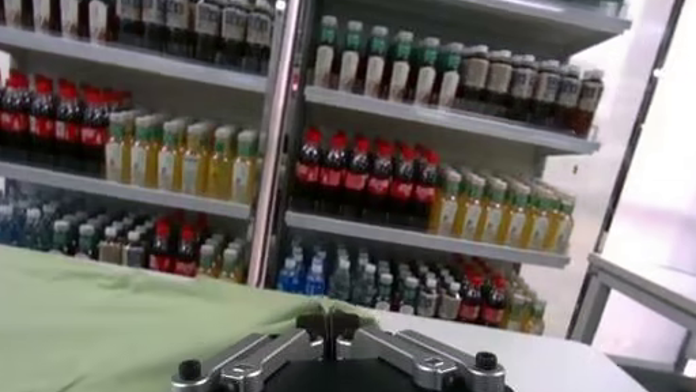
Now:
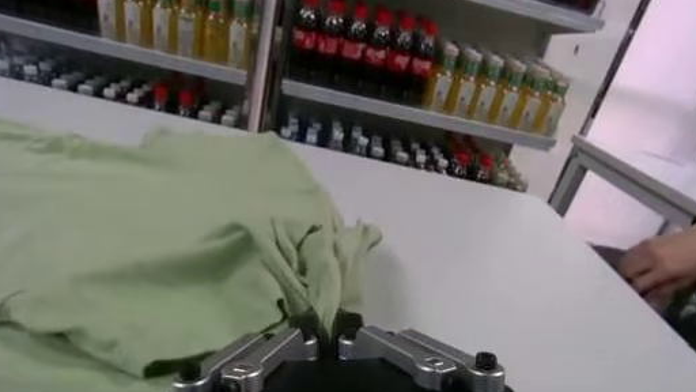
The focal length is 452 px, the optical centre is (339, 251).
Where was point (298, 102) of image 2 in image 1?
[302, 232]
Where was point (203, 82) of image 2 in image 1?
[205, 217]
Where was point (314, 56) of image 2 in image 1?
[318, 188]
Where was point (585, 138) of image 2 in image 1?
[601, 255]
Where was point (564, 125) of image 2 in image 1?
[576, 243]
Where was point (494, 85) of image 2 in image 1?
[499, 207]
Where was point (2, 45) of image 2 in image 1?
[10, 189]
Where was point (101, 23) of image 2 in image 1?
[107, 167]
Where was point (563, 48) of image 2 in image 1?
[561, 168]
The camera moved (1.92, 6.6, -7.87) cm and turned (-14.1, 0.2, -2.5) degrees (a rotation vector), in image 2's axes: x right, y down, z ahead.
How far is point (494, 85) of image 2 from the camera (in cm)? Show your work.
In image 1: (499, 207)
Lens distortion: small
With the camera's turn undone = (499, 207) rotated by (14.1, -0.2, 2.5) degrees = (510, 97)
Parallax in x = 510 - 494 = 16 px
Pixels from centre = 510 - 339 = 171 px
Depth = (focal length * move right - pixels from centre * move ahead) / parallax = (452 * 1.92 - 171 * (-7.87)) / 16 = (867.84 - (-1345.77)) / 16 = 2213.61 / 16 = 138.4 cm
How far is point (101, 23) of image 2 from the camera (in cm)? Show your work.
In image 1: (107, 167)
Lens distortion: small
With the camera's turn undone = (107, 167) rotated by (14.1, -0.2, 2.5) degrees = (92, 32)
Parallax in x = 92 - 101 = -9 px, too small to triangulate
Depth by eye ~ 126.4 cm
